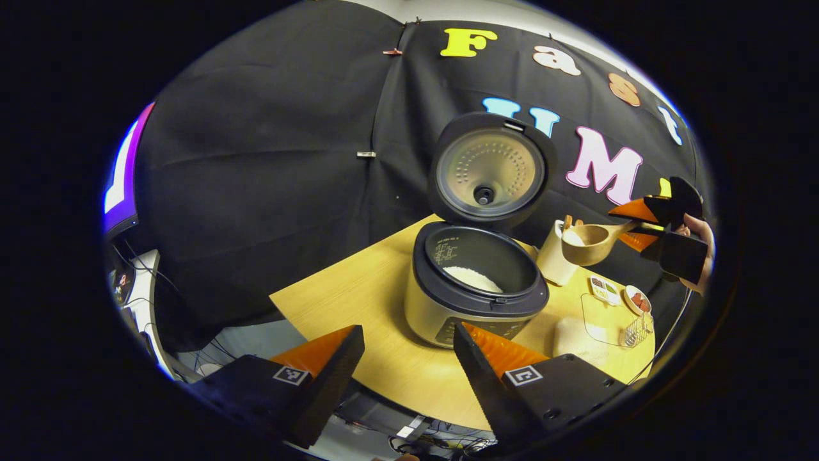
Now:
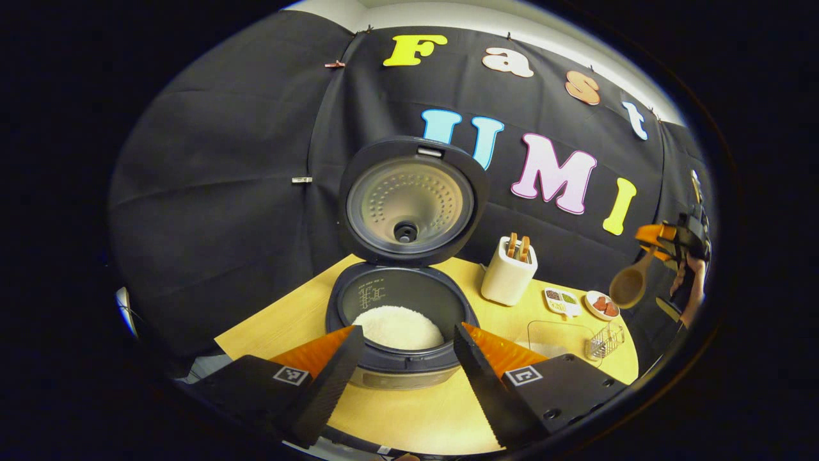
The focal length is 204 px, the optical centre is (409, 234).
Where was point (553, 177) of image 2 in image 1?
[604, 169]
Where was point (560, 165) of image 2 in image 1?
[611, 159]
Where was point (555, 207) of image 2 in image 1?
[605, 198]
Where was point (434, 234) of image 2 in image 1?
[508, 200]
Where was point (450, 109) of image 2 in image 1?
[508, 98]
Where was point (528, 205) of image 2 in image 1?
[581, 193]
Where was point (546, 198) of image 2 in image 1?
[598, 189]
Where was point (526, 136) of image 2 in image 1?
[579, 128]
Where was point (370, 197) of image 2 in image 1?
[458, 159]
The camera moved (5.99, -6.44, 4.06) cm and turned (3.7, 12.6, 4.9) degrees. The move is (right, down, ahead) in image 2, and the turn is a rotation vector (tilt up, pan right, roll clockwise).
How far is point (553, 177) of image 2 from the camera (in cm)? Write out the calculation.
In image 1: (604, 169)
Lens distortion: too large to triangulate
Estimated depth ≈ 60.2 cm
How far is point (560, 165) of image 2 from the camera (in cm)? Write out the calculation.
In image 1: (611, 159)
Lens distortion: too large to triangulate
Estimated depth ≈ 57.4 cm
